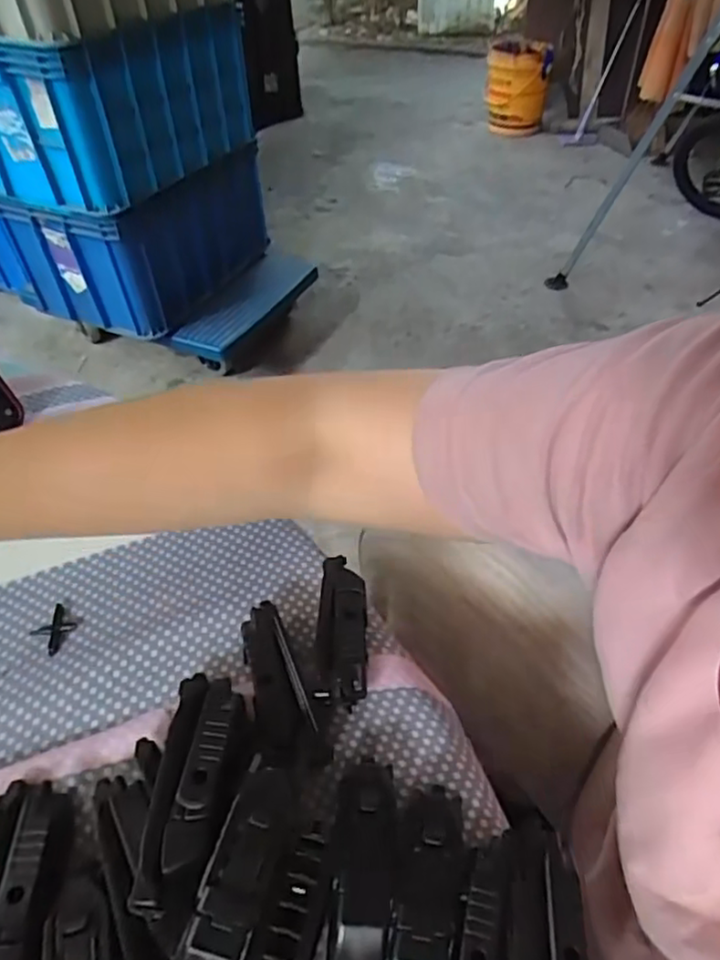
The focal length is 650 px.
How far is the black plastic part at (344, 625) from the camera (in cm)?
30.6
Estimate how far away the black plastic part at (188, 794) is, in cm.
23.4
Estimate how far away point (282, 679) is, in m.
0.274
